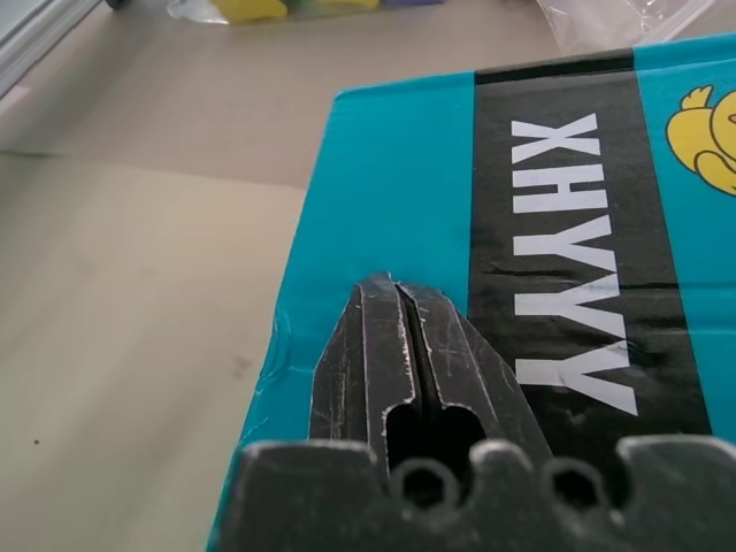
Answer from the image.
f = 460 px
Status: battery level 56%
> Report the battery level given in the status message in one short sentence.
The battery level is 56%.
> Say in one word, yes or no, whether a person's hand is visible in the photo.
No
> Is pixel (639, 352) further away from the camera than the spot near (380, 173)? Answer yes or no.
No.
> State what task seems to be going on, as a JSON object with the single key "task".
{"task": "positioning a gripper over or near a teal and black package"}
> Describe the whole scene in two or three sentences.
A dark, worn gripper is seen close up at the bottom of the view, in front of a teal package with a black band and large white lettering. Part of a yellow cartoon character is printed on the package at the right. The package rests on a pale surface, with clear plastic bags and some yellow items near the top edge.
